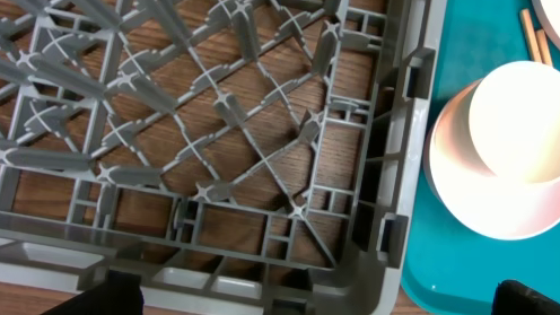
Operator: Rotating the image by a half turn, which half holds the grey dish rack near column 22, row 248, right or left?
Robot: right
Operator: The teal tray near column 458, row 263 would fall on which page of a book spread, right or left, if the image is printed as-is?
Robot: right
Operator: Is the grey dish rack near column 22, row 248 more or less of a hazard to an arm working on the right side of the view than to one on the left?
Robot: less
